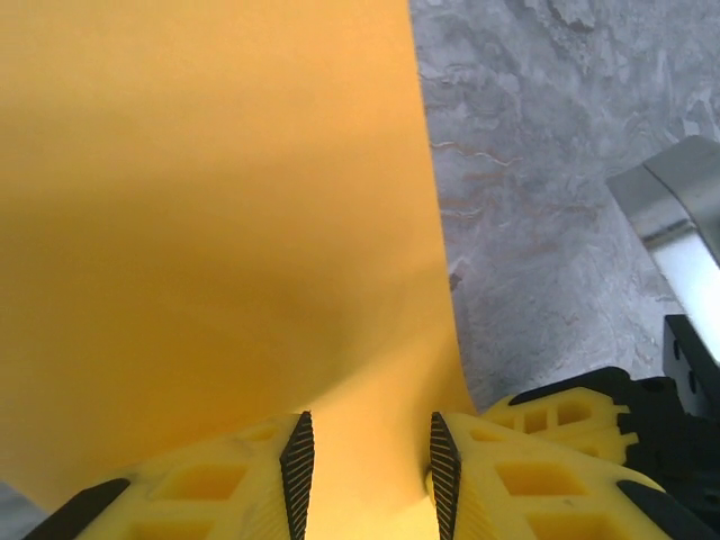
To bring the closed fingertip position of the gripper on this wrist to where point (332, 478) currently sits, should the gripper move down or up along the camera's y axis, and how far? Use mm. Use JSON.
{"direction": "down", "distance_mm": 23}

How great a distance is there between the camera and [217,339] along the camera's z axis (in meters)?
0.10

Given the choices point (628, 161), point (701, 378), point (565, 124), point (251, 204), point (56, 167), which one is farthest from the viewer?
point (628, 161)

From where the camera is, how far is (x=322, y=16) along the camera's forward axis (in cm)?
10.3

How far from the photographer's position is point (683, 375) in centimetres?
13.3

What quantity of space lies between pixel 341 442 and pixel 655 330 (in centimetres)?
24.3

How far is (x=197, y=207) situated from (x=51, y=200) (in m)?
0.03

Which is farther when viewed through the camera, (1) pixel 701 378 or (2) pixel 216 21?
(1) pixel 701 378

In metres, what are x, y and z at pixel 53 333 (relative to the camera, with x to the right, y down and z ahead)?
(-0.056, 0.011, 0.078)

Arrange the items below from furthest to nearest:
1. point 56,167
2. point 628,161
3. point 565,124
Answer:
point 628,161
point 565,124
point 56,167

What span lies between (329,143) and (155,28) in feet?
0.14

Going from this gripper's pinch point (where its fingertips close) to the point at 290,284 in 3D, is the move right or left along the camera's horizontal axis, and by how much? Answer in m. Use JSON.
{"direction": "left", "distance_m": 0.019}

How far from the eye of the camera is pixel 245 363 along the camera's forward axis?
0.337ft

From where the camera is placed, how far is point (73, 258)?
79mm

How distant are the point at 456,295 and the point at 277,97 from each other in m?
0.09

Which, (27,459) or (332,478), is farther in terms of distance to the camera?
(332,478)

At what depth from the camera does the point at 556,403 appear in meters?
0.14

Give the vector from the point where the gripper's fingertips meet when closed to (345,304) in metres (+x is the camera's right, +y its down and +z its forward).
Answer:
(-0.007, -0.026, 0.026)

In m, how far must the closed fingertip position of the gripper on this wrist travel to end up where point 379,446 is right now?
0.04

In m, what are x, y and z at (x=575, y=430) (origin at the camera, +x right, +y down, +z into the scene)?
(0.061, 0.046, 0.127)

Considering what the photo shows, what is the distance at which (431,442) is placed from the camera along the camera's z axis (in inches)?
3.67

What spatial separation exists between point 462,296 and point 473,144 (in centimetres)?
5.0

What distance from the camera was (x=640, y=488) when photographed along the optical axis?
0.198 feet

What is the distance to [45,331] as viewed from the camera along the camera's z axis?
0.08m

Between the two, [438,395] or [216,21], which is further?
[438,395]

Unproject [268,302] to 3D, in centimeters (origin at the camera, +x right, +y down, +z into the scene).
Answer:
(-2.3, 0.7, 10.4)

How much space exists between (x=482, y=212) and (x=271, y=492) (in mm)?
116
